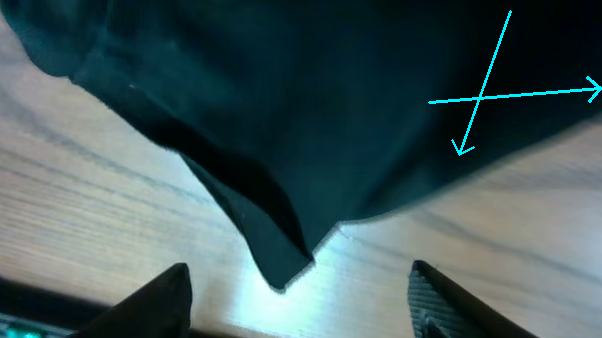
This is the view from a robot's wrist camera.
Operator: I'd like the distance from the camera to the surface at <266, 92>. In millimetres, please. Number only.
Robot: 115
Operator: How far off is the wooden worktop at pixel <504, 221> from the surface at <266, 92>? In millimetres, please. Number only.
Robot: 116
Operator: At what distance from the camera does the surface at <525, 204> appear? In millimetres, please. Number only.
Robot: 138
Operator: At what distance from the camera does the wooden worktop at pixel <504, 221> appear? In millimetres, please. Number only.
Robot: 144
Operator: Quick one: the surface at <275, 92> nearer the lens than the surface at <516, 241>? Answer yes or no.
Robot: Yes.
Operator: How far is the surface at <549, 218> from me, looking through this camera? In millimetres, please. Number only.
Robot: 140
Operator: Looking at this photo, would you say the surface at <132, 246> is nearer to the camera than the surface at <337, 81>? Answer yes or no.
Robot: No.
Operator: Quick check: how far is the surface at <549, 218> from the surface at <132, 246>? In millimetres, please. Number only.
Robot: 211
